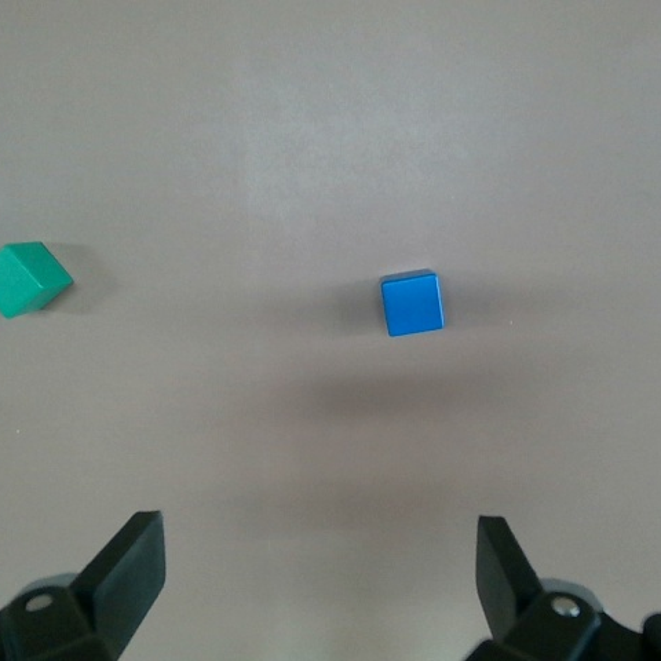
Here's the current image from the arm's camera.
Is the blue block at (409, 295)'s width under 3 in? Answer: Yes.
